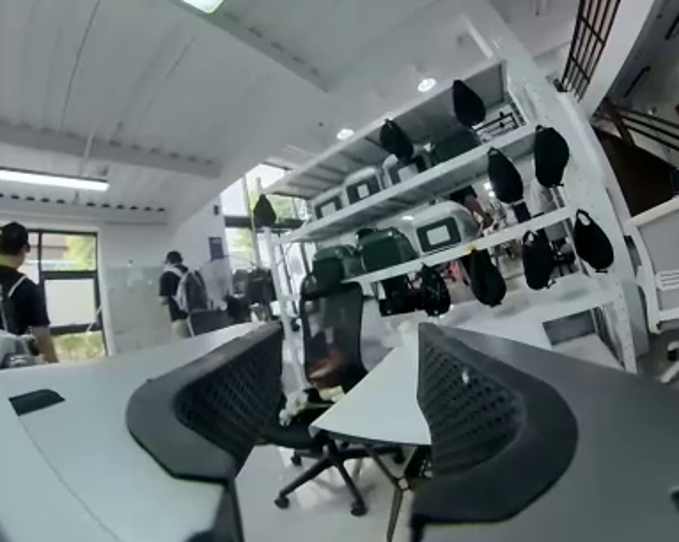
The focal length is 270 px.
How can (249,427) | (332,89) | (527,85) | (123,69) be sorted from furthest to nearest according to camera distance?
(332,89) > (123,69) > (527,85) > (249,427)

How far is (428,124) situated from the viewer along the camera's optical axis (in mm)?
1518

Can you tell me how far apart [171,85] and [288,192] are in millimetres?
1412

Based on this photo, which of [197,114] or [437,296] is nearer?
[437,296]

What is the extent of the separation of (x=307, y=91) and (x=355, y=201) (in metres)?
1.349

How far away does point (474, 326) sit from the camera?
1282mm

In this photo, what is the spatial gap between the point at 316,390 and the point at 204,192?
340.0cm

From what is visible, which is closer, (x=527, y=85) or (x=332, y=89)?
(x=527, y=85)

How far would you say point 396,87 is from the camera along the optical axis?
2.823 metres

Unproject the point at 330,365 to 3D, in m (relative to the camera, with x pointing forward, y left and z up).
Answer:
(1.406, 0.045, -0.489)

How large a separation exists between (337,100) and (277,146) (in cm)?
92.7

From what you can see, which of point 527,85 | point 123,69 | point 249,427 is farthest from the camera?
point 123,69

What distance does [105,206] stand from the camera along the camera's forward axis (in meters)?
3.483

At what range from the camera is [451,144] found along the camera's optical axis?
1.343 meters

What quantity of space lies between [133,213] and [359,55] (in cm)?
433.4

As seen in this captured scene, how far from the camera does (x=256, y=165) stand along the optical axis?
9.994ft

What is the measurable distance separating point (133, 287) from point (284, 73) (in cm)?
374.8

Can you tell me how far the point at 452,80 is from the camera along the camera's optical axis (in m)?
1.111

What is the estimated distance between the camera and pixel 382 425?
0.686 m

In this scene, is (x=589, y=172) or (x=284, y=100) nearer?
(x=589, y=172)

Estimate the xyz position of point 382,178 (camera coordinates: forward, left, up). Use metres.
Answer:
(1.582, -0.268, 0.569)

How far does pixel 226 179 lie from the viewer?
3332 millimetres

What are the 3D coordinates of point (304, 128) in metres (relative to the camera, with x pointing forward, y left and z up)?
(2.514, 0.378, 1.470)
